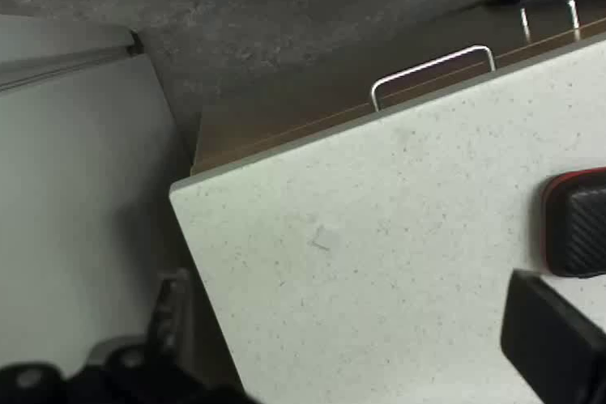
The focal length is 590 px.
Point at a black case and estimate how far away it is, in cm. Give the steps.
Pixel: (597, 200)
Opposite edges: (599, 167), (599, 274)
Size in the image = 274 - 167 = 107 px
Real size ≈ 7.4 cm
Distance = focal length × real size / size in the image = 590 × 7.4 / 107 = 40.8 cm
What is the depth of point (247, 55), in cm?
127.8
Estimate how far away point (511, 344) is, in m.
0.157
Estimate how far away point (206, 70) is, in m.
1.288
